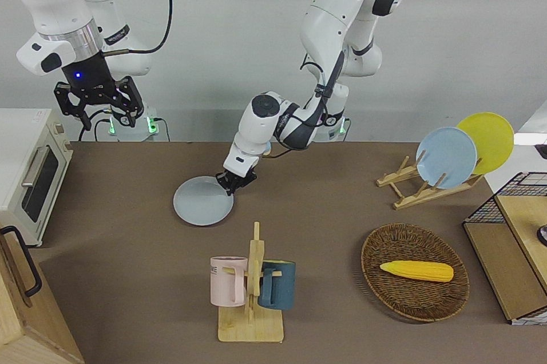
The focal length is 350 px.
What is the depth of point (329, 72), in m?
0.845
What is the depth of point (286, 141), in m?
0.912
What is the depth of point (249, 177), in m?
1.053
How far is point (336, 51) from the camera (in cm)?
82.8
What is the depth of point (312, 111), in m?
0.877
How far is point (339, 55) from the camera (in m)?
0.833
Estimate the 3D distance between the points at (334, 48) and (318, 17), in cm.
7.7
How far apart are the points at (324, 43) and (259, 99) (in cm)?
20.0
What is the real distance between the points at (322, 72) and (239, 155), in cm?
28.5
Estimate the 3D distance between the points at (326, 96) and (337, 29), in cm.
14.8
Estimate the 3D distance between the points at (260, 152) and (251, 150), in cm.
2.9
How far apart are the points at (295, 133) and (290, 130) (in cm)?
1.5
